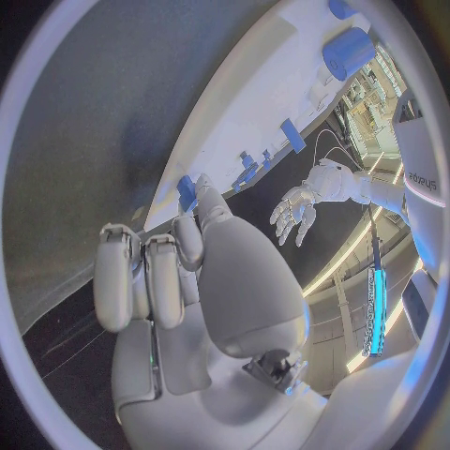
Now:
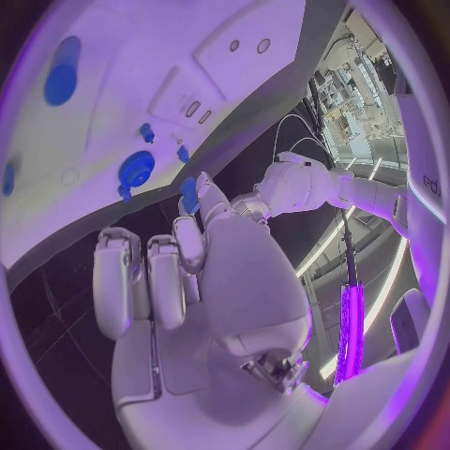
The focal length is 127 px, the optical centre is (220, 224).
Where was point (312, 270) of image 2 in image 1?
[342, 271]
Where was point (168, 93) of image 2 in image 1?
[276, 142]
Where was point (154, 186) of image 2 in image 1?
[233, 189]
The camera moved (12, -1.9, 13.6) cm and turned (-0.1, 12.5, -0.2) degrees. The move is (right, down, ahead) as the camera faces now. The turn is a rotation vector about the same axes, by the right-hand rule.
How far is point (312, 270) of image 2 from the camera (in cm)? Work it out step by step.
Same point in image 1: (342, 271)
Lens distortion: too large to triangulate
Depth: about 273.4 cm
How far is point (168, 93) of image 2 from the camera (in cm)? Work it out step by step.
Same point in image 1: (276, 142)
Lens distortion: too large to triangulate
Depth: about 10.2 cm
